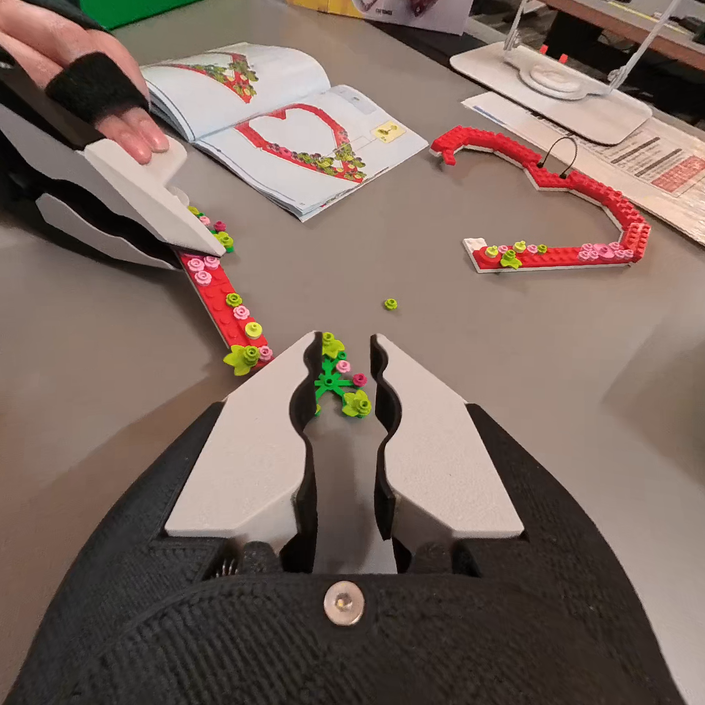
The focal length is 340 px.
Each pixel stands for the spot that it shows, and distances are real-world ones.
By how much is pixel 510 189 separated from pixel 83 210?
317 millimetres

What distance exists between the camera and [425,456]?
7.8cm

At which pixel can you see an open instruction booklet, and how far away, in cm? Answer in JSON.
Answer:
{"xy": [284, 136], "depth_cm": 29.3}

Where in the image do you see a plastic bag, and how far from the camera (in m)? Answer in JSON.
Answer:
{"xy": [666, 172], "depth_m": 0.365}

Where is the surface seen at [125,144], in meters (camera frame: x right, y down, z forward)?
(-0.107, -0.097, 0.163)

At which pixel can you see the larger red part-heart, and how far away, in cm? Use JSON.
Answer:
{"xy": [549, 178], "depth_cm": 31.3}

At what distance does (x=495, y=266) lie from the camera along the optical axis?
0.244 metres

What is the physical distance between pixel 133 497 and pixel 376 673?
0.056 meters

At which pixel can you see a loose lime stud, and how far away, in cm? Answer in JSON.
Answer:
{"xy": [390, 304], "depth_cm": 21.3}

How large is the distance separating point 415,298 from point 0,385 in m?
0.223

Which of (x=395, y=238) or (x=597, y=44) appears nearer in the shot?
(x=395, y=238)

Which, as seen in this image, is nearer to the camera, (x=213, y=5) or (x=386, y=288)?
(x=386, y=288)

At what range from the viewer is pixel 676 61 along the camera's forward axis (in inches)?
48.06

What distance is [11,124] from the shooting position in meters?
0.146

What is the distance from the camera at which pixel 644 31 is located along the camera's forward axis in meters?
1.148

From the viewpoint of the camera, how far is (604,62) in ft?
4.430

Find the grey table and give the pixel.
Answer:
[469,400]

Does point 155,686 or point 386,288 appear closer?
point 155,686

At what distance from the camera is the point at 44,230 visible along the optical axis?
0.197 meters

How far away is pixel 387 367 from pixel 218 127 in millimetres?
292

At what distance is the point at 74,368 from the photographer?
0.167 meters

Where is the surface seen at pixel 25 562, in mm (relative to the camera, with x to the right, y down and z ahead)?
(-123, 80, 124)
